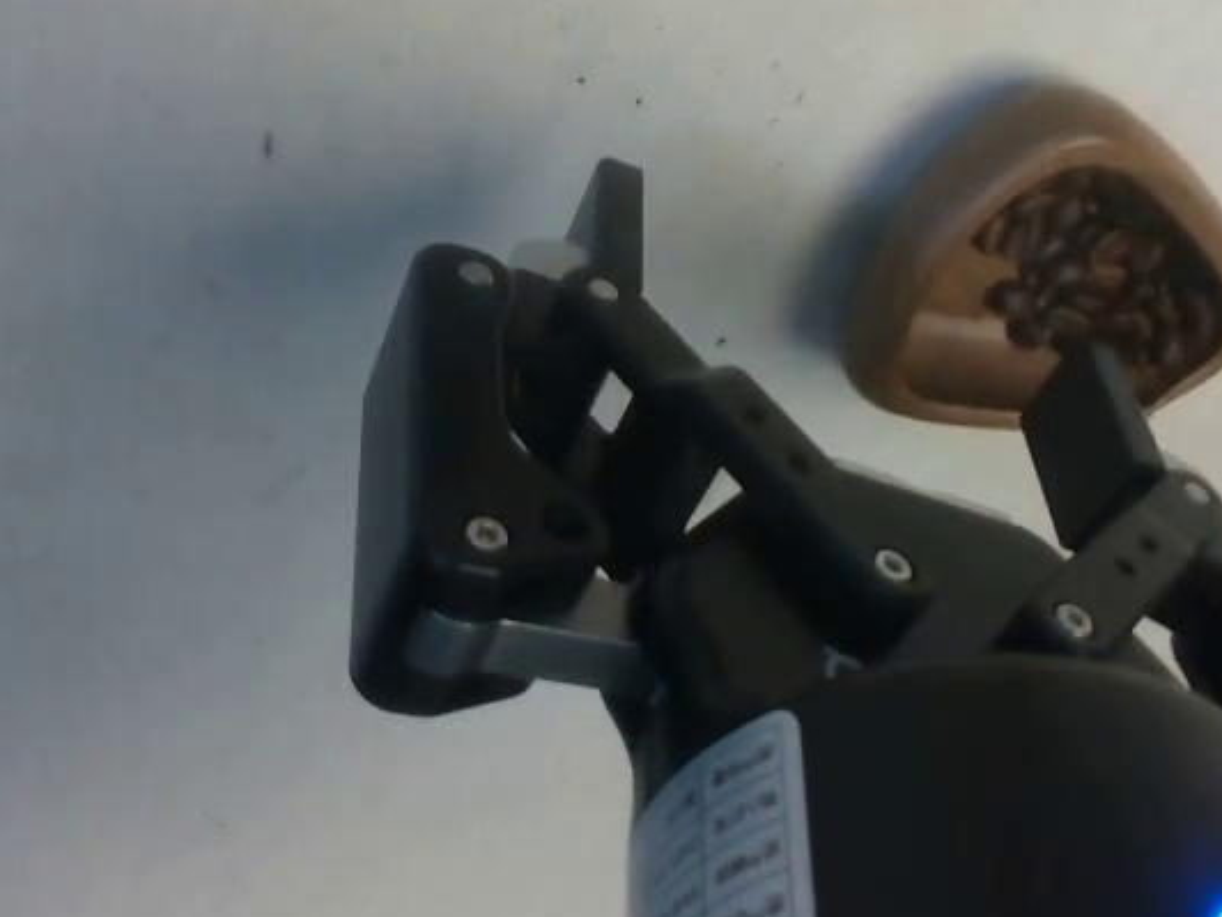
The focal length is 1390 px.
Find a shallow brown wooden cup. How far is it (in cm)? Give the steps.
Location: (1055, 228)
Edges: (924, 418), (1182, 159)
Span in pixels = sqrt((1182 - 924)^2 + (418 - 159)^2) = 366 px
True span: about 7.1 cm
Depth = focal length * true span / span in pixels = 1390 * 7.1 / 366 = 27.0 cm
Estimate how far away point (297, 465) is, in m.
0.307
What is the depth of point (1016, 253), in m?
0.293
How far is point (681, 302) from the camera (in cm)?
29.5
